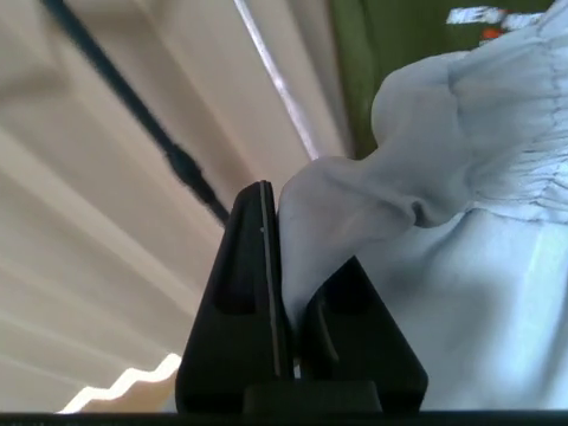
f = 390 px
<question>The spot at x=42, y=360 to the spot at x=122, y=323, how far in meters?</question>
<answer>0.294</answer>
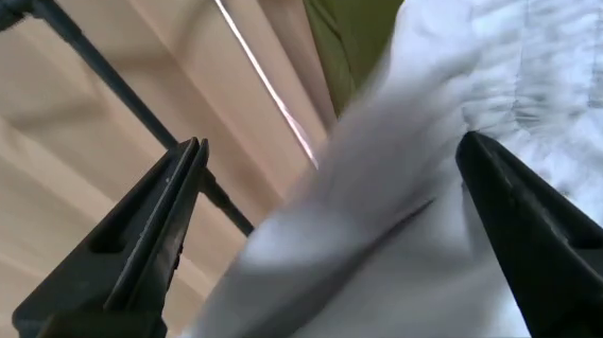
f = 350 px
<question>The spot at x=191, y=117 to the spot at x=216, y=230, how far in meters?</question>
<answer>0.345</answer>
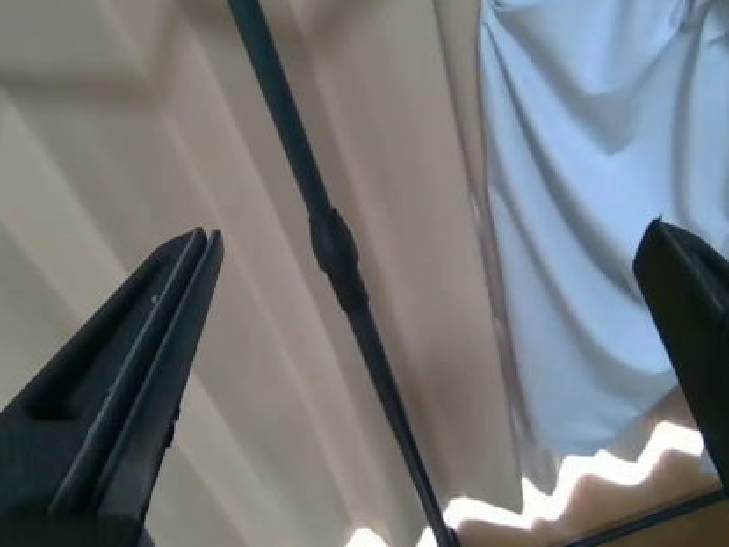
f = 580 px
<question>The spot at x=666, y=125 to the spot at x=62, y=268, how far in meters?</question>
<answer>0.705</answer>
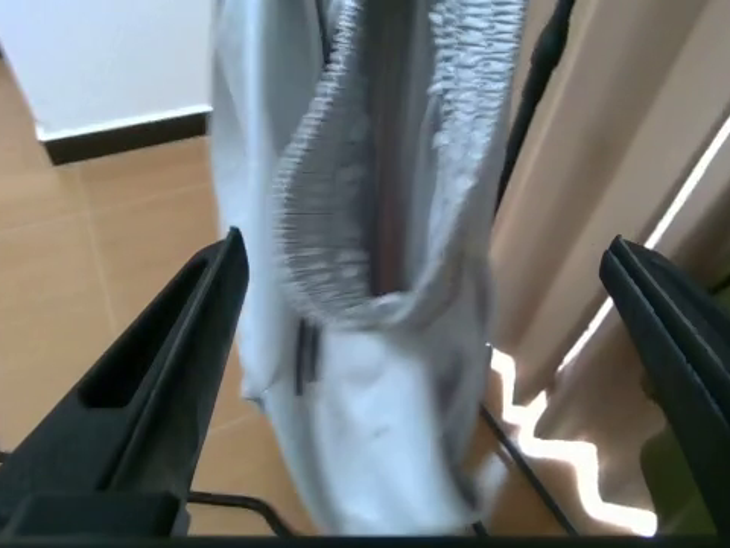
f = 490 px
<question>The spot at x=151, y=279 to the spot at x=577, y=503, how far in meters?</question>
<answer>1.142</answer>
